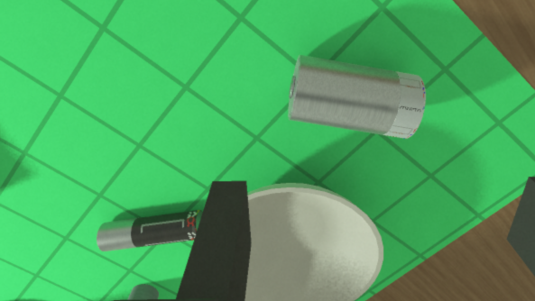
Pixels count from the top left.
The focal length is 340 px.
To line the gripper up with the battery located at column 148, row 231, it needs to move 5 in left.
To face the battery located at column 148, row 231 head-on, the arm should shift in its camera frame down.
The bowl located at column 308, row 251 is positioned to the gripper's left.
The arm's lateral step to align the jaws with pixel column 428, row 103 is 2 in right.
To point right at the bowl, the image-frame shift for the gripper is down.
